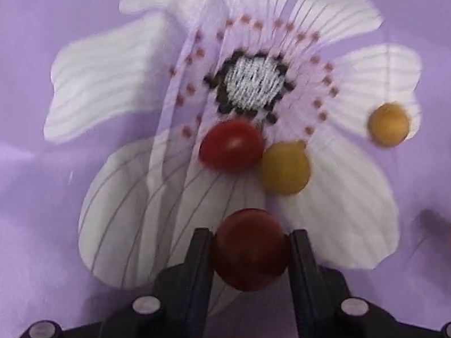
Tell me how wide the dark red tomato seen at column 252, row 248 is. 26 millimeters
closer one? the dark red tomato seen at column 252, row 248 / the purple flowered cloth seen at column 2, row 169 the dark red tomato
